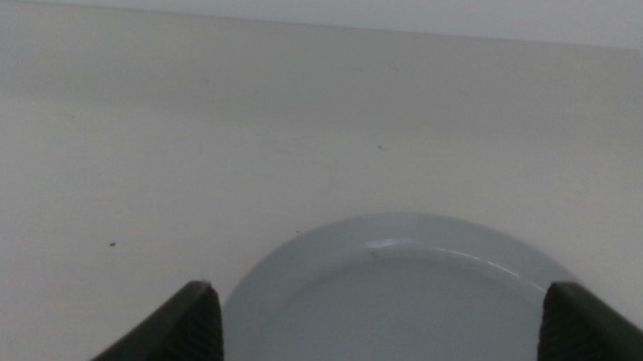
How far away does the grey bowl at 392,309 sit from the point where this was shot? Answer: The depth is 0.310 meters.
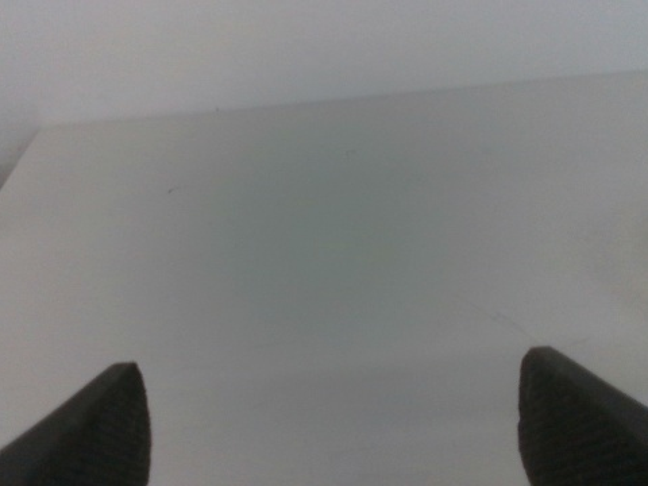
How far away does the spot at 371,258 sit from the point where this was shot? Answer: The depth is 0.399 meters.
